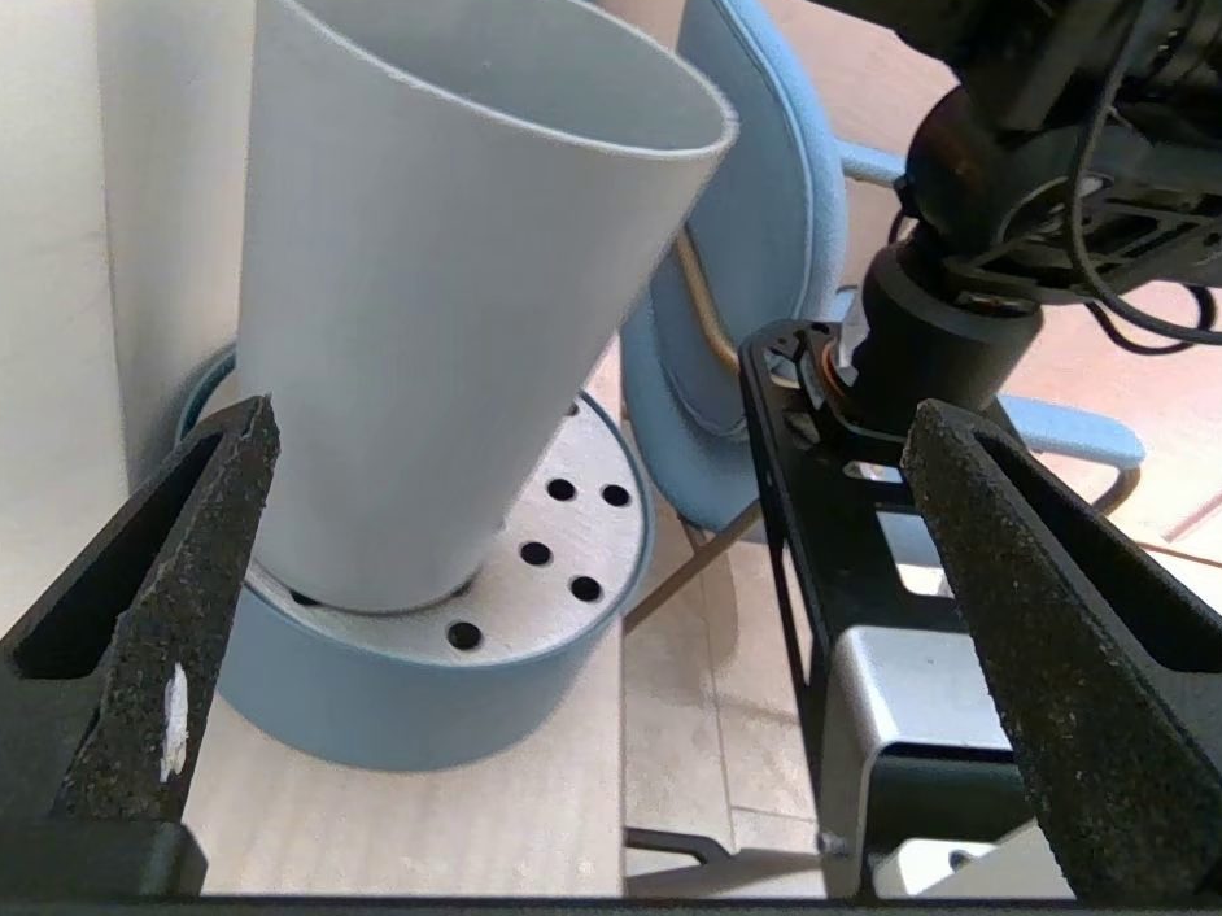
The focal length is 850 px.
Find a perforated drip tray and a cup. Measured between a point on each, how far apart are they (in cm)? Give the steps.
Perforated drip tray: at (410, 707), depth: about 18.6 cm
Cup: at (449, 308), depth: about 12.2 cm
Difference in the image plane: about 7.8 cm
Depth difference = 18.6 - 12.2 = 6.4 cm
Distance = sqrt(difference in the image plane^2 + depth difference^2) = sqrt(7.8^2 + 6.4^2) = 10.1 cm
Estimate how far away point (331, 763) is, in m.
0.20
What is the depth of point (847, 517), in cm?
39.9
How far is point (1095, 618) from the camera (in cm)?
7.9
